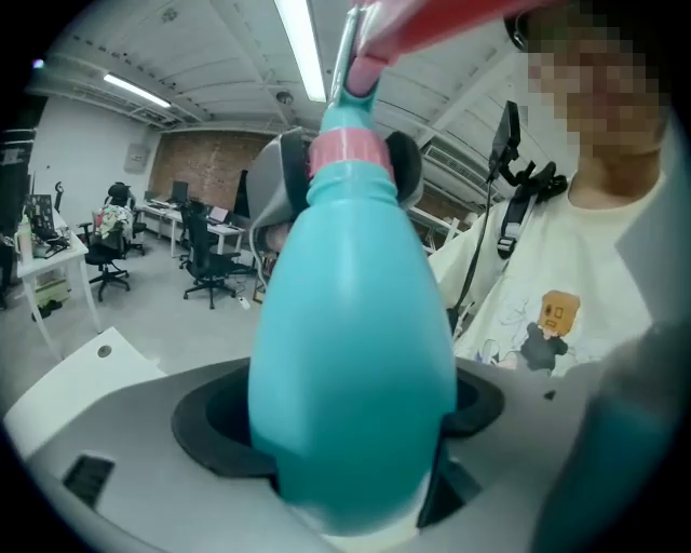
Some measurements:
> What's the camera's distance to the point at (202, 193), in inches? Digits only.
108.3
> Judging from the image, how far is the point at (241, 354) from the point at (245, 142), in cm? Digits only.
395.6
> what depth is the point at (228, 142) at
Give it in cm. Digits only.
251.7
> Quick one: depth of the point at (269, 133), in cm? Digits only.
244.3
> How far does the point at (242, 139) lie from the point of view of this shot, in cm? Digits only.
253.7
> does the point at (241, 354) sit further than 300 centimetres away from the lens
nope
